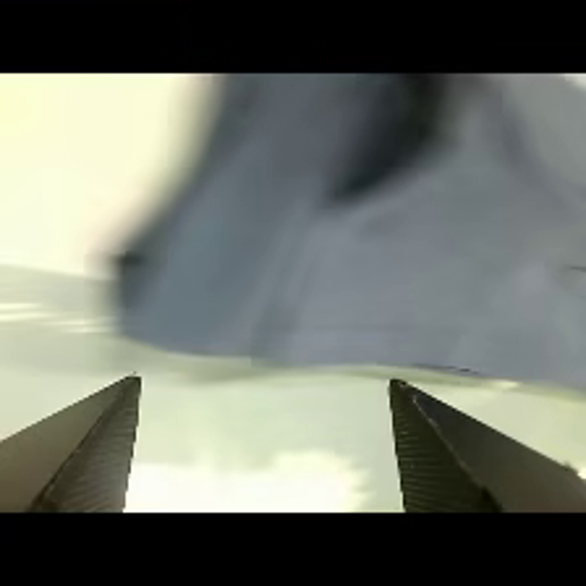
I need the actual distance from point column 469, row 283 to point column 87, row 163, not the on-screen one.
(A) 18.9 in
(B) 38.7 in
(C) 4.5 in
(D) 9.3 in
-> D
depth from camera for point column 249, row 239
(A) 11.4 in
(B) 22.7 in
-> A
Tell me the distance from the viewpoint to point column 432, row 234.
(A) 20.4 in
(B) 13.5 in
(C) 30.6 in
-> B
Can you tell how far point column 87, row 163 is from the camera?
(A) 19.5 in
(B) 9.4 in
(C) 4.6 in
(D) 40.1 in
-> B
